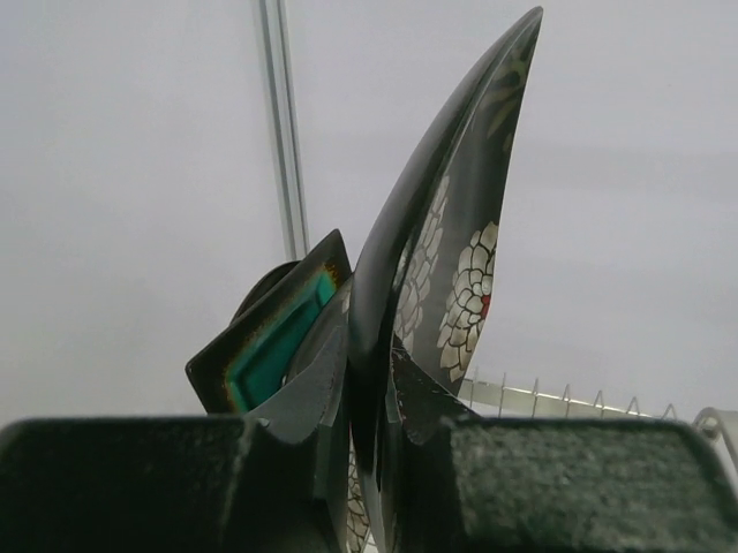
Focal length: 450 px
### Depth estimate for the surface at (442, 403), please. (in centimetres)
8.4cm

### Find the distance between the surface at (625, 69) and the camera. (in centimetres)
46.9cm

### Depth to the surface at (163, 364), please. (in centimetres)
49.0cm

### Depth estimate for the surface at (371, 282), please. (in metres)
0.123m

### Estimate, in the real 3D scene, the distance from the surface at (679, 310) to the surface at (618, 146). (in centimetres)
22.8cm

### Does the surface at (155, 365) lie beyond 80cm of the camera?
no

